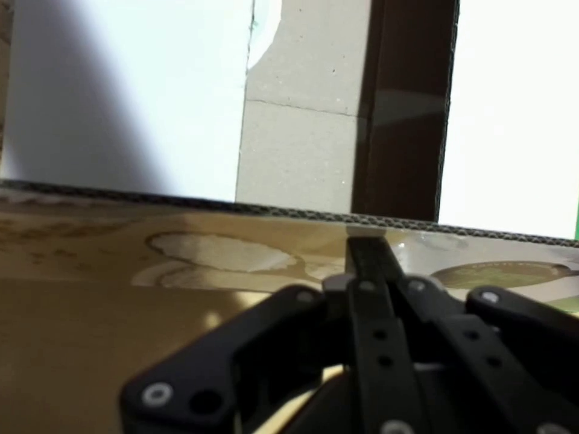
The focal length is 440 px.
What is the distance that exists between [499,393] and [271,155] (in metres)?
0.314

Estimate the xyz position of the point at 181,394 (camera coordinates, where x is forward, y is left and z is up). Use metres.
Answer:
(0.086, 0.021, -0.035)

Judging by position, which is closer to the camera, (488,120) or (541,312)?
(541,312)

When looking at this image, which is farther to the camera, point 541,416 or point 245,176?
point 245,176

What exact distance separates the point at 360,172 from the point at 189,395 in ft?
1.074

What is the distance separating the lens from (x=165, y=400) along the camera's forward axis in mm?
84

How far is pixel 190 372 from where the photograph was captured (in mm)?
91

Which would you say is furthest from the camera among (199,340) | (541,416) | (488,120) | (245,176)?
(245,176)

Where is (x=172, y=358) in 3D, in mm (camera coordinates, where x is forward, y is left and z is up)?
(96, 26, -31)

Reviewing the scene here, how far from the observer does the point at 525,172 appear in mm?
337

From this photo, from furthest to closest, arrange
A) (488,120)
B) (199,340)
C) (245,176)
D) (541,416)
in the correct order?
(245,176)
(488,120)
(199,340)
(541,416)

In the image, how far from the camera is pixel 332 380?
0.306 feet

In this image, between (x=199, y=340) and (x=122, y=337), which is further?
(x=122, y=337)

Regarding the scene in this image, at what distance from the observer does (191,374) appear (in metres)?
0.091

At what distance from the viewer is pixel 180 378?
0.090 meters

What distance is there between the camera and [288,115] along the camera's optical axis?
0.377m

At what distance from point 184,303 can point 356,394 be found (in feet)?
0.999

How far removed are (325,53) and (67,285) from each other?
284 mm

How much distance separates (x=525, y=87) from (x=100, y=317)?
14.59 inches

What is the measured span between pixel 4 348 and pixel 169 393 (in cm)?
32.6

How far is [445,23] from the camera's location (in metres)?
0.400

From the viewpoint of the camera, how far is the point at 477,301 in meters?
0.120

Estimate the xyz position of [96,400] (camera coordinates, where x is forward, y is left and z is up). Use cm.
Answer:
(35.4, 15.6, -14.8)
